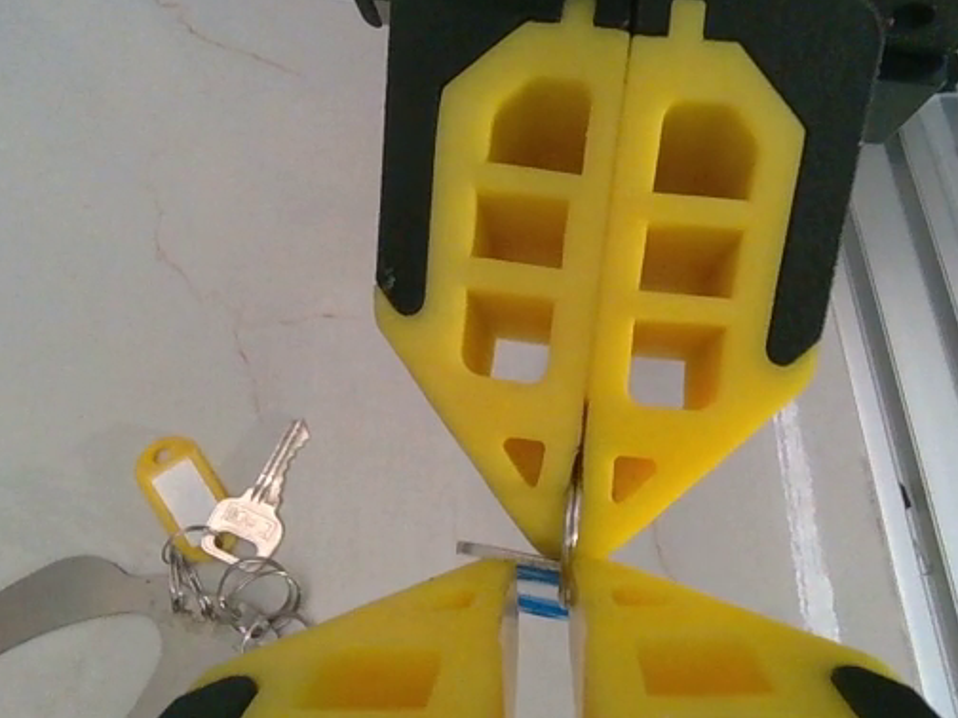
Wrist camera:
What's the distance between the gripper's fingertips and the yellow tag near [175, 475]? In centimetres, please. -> 20.9
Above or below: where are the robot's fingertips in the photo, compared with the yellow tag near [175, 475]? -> below
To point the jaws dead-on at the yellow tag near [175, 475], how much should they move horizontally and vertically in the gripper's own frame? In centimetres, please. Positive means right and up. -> -12.7, -9.0
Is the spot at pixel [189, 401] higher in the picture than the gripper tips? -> yes
